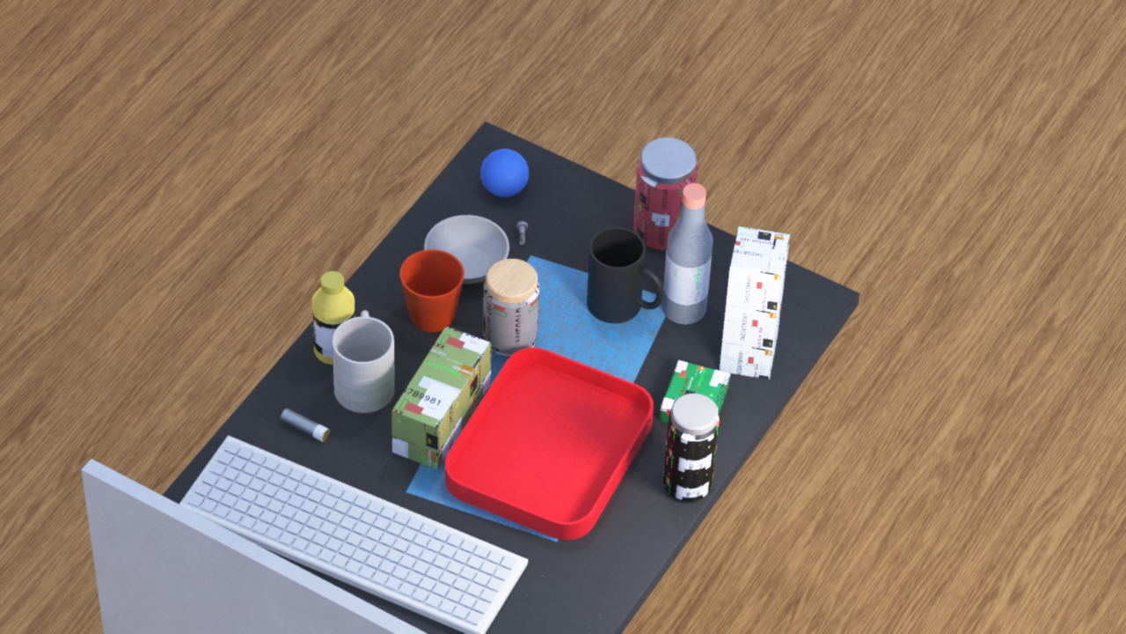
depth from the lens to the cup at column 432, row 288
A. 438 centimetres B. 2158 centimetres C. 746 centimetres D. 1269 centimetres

A. 438 centimetres

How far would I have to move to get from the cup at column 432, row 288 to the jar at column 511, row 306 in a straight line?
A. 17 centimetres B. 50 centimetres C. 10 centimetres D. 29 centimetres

A. 17 centimetres

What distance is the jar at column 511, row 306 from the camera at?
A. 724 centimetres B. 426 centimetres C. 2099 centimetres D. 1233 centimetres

B. 426 centimetres

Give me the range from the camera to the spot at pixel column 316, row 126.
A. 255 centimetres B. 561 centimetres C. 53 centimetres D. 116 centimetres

B. 561 centimetres

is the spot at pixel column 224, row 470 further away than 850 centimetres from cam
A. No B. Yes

A. No

